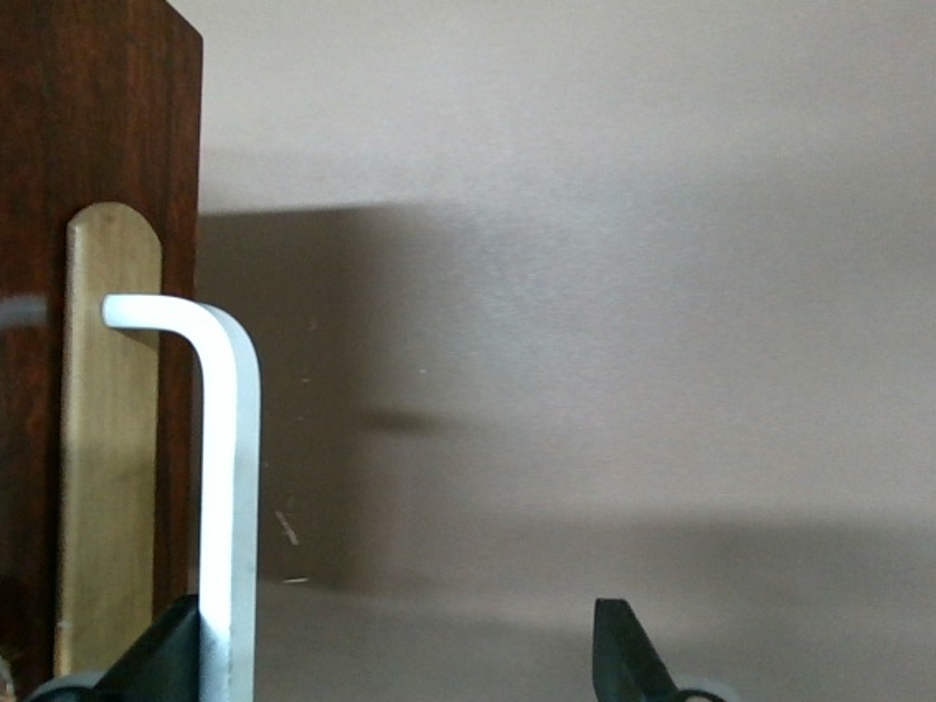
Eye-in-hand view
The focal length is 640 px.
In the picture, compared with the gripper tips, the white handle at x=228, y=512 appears higher.
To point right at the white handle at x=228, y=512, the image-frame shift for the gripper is up.
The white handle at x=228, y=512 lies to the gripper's left.
